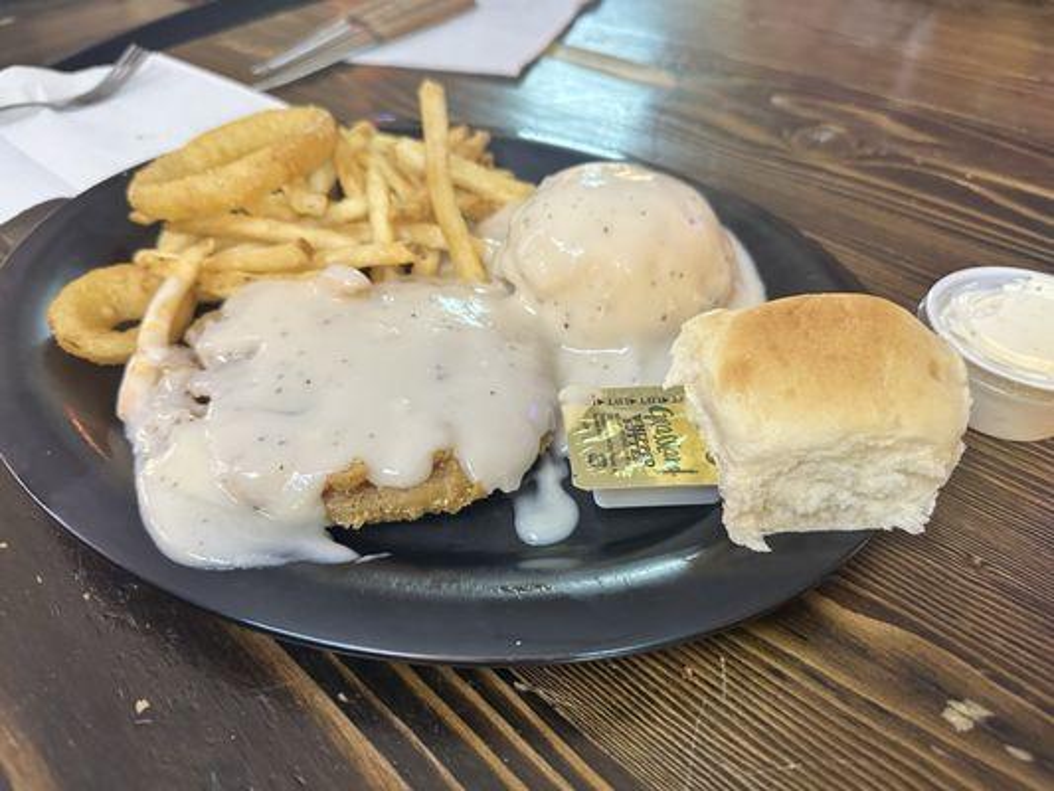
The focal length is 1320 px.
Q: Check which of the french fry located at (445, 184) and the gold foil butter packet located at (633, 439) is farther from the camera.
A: It would be the french fry.
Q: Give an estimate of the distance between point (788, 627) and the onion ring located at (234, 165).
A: They're about 20.0 cm apart.
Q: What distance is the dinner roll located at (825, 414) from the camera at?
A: Its depth is about 30.4 cm.
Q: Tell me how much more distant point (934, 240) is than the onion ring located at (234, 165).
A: Roughly 7.4 cm.
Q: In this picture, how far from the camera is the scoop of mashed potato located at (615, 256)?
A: The scoop of mashed potato located at (615, 256) sits about 37.9 cm away.
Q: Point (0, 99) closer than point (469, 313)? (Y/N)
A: N
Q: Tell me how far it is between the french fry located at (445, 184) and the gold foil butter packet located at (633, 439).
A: Straight line: 11.4 cm.
